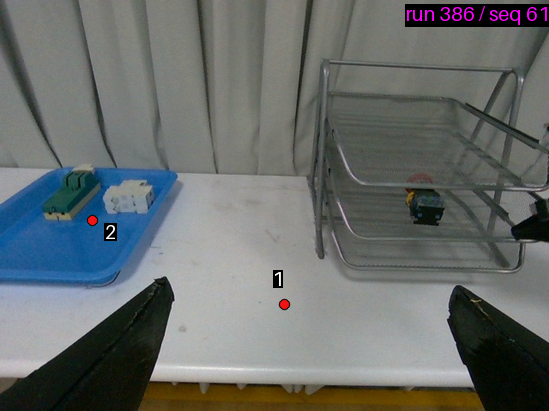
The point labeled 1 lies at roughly 0.437m from the camera.
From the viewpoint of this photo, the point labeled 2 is 0.587m away.
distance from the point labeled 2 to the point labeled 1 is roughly 0.374m
